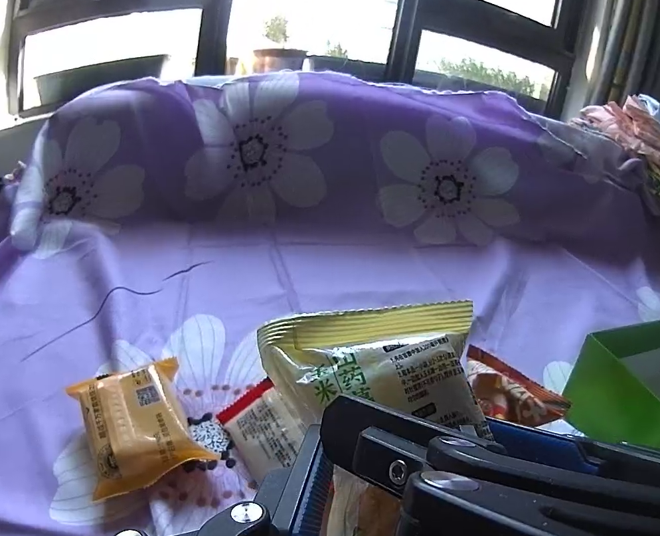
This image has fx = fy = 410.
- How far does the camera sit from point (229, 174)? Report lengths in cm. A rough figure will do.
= 55
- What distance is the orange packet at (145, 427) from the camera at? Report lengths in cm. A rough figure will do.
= 20
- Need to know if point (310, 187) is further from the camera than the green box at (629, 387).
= yes
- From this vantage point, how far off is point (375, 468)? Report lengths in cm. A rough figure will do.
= 8
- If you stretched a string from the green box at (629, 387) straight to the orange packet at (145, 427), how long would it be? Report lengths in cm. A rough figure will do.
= 30
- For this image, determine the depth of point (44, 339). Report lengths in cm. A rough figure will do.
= 29
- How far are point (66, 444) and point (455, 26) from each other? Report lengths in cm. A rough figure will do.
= 138
